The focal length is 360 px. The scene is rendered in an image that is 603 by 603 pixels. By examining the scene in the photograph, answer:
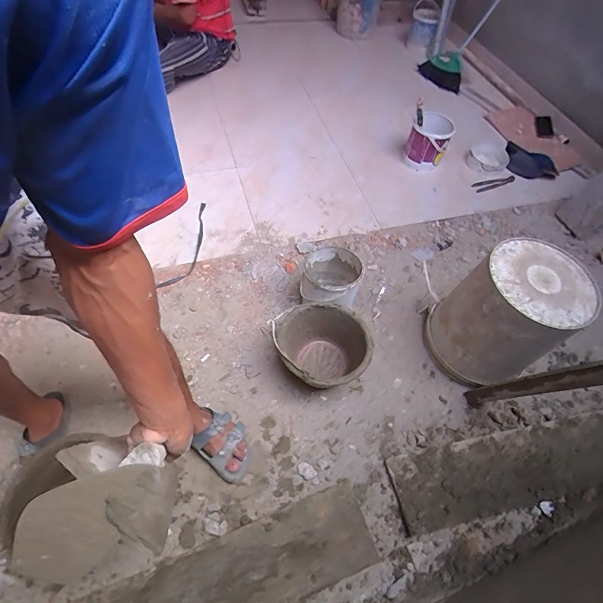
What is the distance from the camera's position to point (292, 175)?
59.53 inches

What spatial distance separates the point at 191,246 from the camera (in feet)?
4.322

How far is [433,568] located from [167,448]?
71.5 centimetres

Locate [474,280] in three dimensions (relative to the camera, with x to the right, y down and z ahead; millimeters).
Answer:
(421, -52, 888)

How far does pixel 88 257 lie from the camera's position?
348mm

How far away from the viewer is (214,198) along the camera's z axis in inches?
57.14

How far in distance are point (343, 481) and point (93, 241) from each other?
2.696ft

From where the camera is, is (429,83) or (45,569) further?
(429,83)

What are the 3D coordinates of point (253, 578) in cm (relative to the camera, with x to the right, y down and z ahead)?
(-9.9, 57.3, 75.2)

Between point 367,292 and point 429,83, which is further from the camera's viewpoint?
point 429,83

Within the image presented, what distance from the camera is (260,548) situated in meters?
0.791

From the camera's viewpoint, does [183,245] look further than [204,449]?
Yes

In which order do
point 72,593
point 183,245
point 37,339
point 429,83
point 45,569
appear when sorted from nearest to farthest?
point 45,569 < point 72,593 < point 37,339 < point 183,245 < point 429,83

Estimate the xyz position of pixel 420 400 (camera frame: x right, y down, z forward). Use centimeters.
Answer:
(33.2, 27.7, 101.8)

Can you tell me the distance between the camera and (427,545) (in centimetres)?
84.7

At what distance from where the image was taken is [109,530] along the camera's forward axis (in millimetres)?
376

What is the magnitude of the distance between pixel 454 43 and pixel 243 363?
6.555 feet

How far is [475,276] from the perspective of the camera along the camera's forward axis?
88.4 cm

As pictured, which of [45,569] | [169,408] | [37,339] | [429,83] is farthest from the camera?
[429,83]

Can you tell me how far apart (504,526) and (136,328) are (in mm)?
971

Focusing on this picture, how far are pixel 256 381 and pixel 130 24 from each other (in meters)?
0.929

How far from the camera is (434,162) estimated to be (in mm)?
1572

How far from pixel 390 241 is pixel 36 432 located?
1.222m
